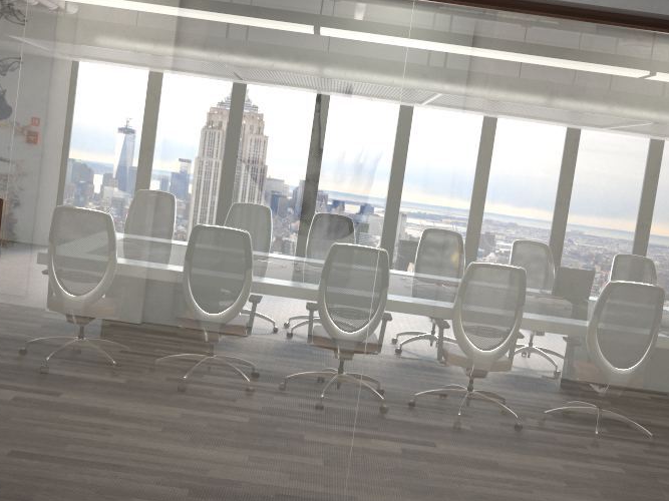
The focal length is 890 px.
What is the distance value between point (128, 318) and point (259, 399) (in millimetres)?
640

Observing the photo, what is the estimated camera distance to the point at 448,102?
11.8ft

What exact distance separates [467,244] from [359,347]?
62cm

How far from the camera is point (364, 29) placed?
358cm

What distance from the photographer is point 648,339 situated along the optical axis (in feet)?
12.2

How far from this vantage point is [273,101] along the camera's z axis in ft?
11.8

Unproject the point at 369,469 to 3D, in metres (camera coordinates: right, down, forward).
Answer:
(0.15, 0.92, 3.77)

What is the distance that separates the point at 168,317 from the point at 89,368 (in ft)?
1.30

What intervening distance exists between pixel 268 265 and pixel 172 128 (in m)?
0.68

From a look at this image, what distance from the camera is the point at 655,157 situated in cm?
364

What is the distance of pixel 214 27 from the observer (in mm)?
3576

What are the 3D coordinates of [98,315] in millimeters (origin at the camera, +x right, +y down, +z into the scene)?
(-981, 269, 3697)

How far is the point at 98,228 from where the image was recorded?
3.66 metres

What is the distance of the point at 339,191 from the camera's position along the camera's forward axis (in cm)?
365

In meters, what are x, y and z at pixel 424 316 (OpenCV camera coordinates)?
(0.37, 0.27, 3.70)

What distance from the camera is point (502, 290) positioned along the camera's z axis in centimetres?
369

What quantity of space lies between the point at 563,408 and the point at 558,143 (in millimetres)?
1101

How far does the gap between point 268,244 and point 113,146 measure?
751 mm
